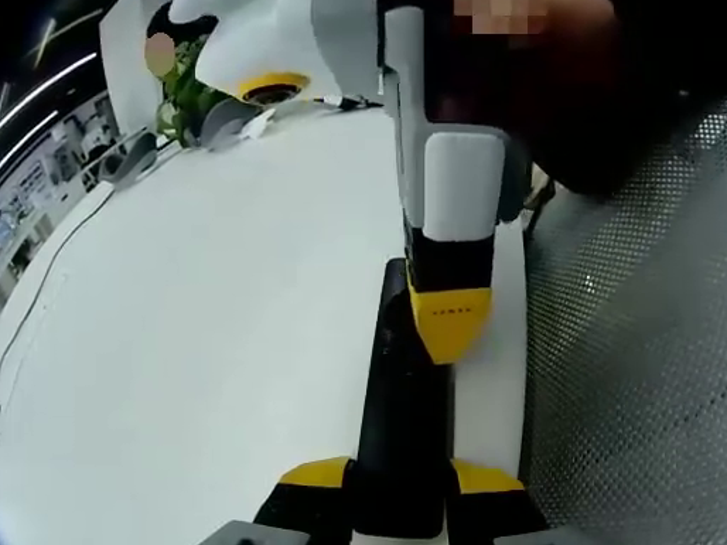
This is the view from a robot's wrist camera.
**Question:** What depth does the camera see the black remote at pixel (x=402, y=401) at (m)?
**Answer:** 0.12 meters

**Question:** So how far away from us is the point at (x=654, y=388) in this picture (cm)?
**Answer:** 6 centimeters

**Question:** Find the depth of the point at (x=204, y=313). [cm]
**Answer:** 19 centimeters

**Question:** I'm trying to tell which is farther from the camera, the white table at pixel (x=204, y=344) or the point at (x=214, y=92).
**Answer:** the point at (x=214, y=92)

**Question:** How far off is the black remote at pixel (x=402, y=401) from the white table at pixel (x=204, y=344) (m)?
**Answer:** 0.13 meters

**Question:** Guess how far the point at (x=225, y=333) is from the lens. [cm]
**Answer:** 18 centimeters

